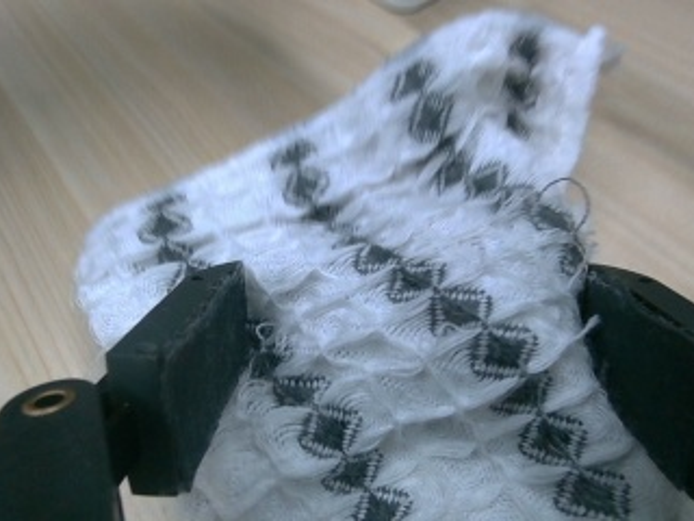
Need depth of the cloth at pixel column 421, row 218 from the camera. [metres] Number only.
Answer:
0.10
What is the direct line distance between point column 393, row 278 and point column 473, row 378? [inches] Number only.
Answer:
1
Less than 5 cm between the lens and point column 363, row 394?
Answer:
no
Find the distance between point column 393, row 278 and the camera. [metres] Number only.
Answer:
0.09
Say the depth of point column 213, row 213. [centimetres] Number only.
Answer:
11
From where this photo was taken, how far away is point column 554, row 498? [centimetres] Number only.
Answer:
8
